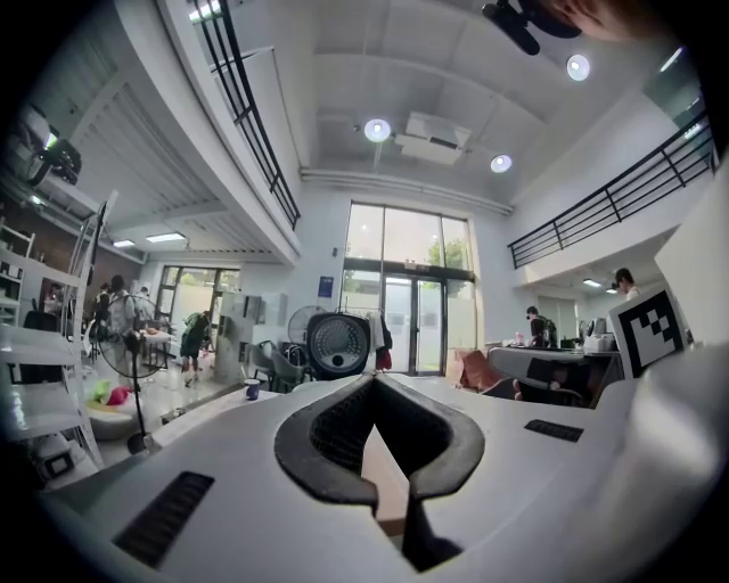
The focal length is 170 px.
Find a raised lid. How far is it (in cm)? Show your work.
Position in the image: (340, 344)
Endpoints: (306, 346), (370, 346)
Apparent span = 370 − 306 = 64 px
Physical span ≈ 25.8 cm
Distance from the camera = focal length × physical span / apparent span = 170 × 25.8 / 64 = 68.5 cm
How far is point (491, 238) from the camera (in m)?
4.357
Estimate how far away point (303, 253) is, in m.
3.696
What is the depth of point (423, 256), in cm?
429.5
